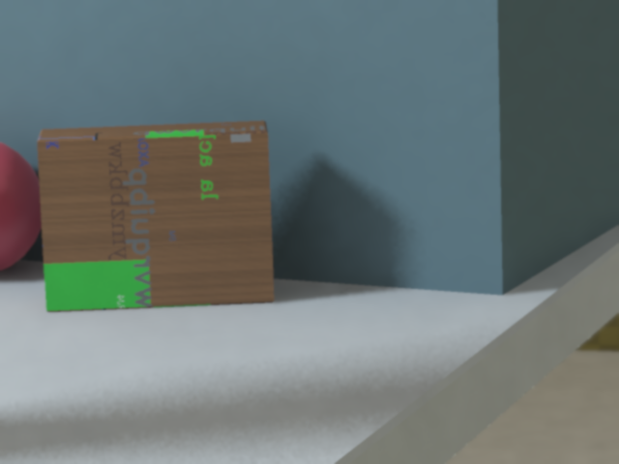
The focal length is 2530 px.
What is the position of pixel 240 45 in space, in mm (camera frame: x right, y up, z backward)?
(-27, 74, -1004)

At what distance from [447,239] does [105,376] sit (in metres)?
0.169

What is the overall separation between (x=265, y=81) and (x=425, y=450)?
0.217 metres

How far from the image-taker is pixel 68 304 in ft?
3.192

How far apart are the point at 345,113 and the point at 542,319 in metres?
0.113

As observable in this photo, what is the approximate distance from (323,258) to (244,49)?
8.9 centimetres

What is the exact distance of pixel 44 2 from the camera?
1039 mm

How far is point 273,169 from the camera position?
1009 mm

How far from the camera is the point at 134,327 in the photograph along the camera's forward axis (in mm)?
946

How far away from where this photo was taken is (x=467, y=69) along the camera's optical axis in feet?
3.165

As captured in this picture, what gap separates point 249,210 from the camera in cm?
96.9

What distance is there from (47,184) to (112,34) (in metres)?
0.092

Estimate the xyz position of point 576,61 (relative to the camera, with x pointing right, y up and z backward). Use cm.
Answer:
(11.0, 7.0, -103.9)

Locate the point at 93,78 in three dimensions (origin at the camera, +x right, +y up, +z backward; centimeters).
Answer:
(-8.8, 6.3, -103.6)

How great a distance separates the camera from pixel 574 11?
1.034 meters

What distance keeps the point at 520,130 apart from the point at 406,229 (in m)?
0.059

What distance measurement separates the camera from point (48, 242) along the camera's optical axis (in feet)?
3.174

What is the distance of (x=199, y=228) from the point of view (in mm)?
969
